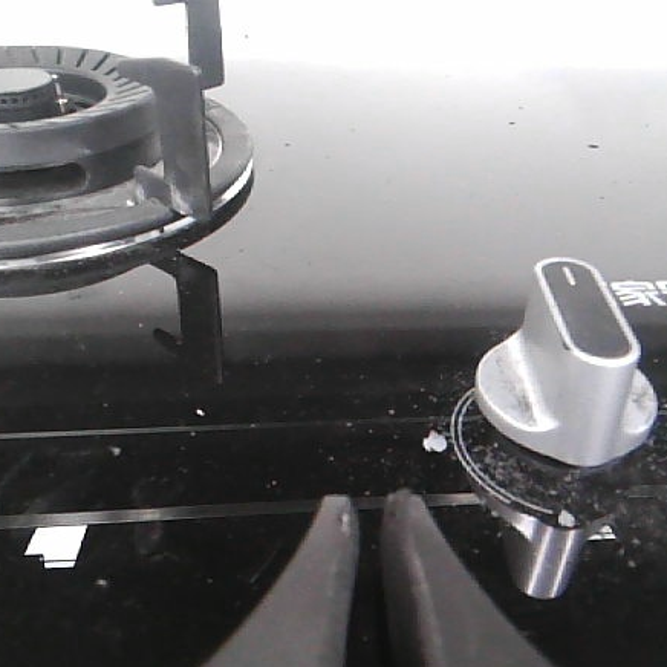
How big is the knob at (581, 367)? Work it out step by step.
Physical size ≈ 4.0 cm
Edges: (532, 452), (617, 306)
Size in the image = √((617 − 532)² + (452 − 306)²) = 169 px
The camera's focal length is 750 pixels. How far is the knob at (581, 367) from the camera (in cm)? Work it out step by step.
Distance = focal length × physical size / size in the image = 750 × 4.0 / 169 = 17.8 cm
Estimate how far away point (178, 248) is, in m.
0.269
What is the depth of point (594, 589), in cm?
15.7
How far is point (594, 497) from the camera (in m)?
0.177
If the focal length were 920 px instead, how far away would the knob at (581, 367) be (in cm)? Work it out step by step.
Distance = focal length × physical size / size in the image = 920 × 4.0 / 169 = 21.8 cm
